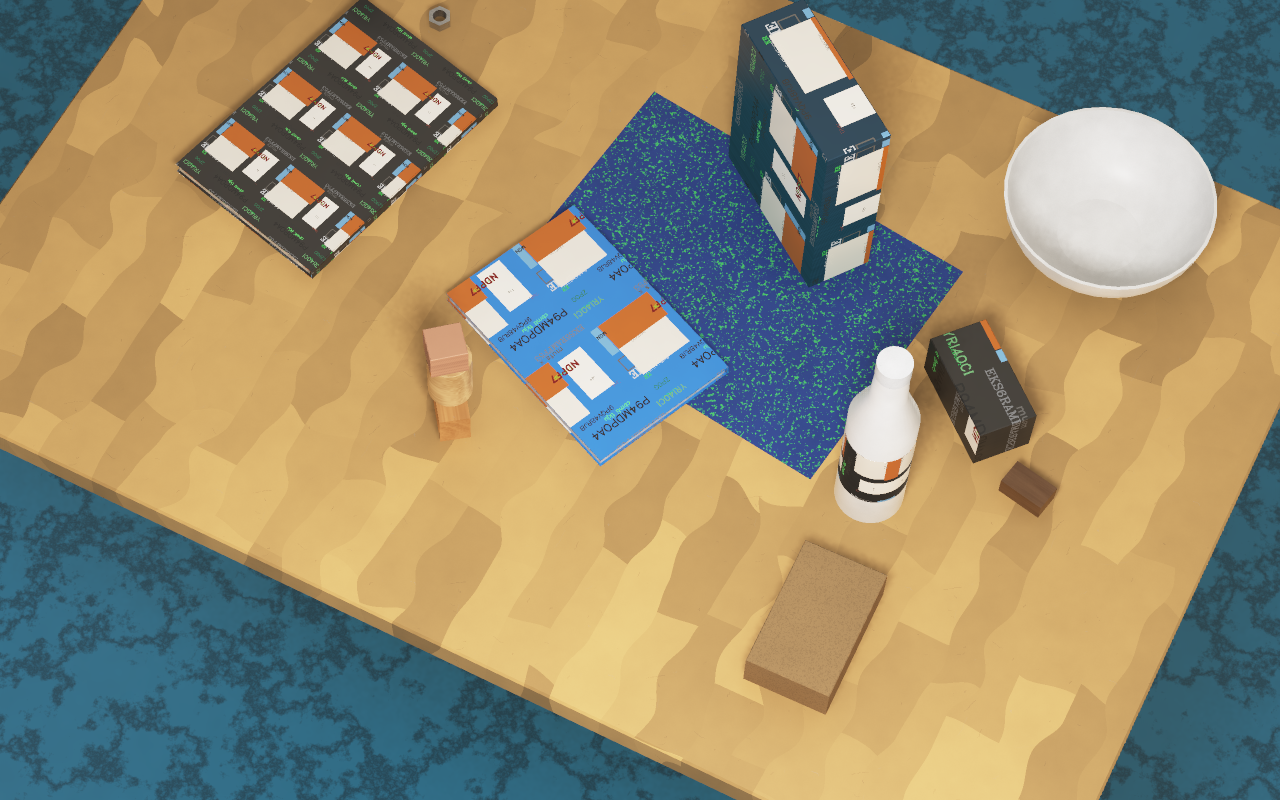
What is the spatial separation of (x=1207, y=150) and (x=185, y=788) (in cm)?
144.3

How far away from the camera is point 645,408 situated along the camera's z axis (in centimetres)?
282.9

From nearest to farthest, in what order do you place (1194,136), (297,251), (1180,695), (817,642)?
(817,642), (297,251), (1180,695), (1194,136)

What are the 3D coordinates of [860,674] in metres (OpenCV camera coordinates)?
(0.184, 0.229, 2.731)

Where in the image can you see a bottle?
(879,441)

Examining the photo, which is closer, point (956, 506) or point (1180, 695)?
point (956, 506)

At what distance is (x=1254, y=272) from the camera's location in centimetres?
292.5

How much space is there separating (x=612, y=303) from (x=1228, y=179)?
1.304 metres

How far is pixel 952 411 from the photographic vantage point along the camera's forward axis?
9.291 feet

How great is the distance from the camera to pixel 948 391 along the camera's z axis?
2.824m

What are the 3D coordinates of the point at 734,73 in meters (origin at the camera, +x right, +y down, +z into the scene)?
(0.087, -0.300, 3.008)

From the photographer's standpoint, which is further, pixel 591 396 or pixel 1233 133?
pixel 1233 133

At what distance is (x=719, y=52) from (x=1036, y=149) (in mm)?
312

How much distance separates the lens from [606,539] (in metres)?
2.782

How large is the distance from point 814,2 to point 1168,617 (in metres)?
1.466

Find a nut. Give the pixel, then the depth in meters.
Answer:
(438, 13), 3.024 meters

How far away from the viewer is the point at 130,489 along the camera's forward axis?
2792mm

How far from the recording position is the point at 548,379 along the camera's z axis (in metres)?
2.840

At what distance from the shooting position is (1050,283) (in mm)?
2913
